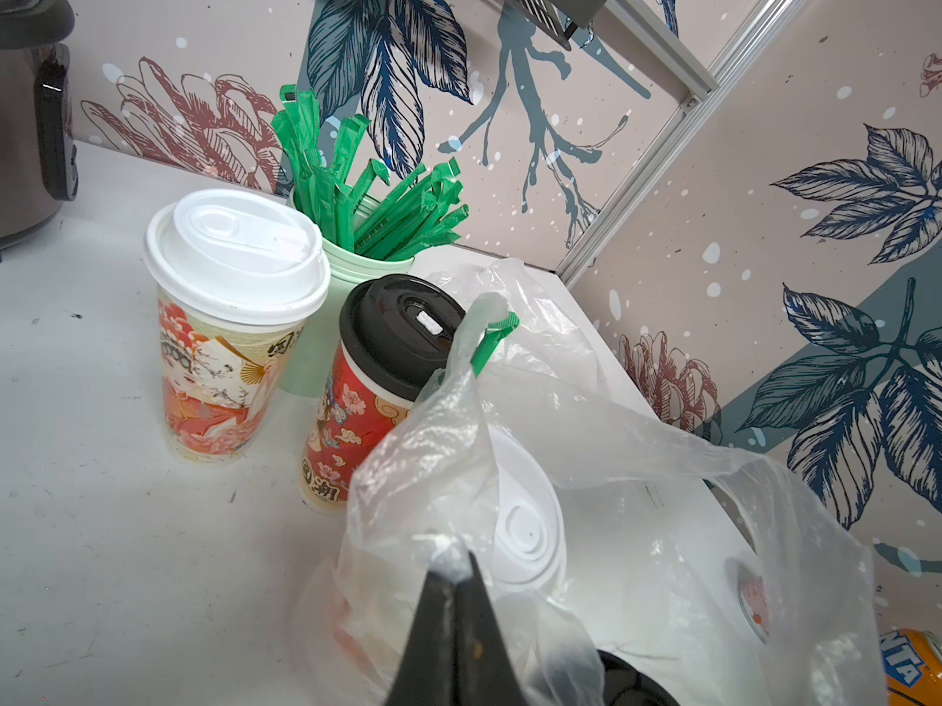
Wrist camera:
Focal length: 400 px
Compute the displacement from the fingertips to the plastic carrier bag @ 630,601 in the end-effector frame. Measure in inches. Answer in a sentence.
Answer:
The end effector reaches the plastic carrier bag @ 630,601 with its fingertips after moving 7.3 inches right, 12.4 inches down and 7.4 inches forward.
Which direction, left or right, aligns the end effector with the black lid @ 395,349? Answer in a sentence.
Answer:
Horizontally, the black lid @ 395,349 is offset from the gripper to the left.
I need the approach-axis distance from the fingertips to the black lid @ 395,349. Measure in inches. Answer in a sentence.
Answer:
Projected onto the approach axis, the distance from the fingertips to the black lid @ 395,349 comes to 4.8 inches.
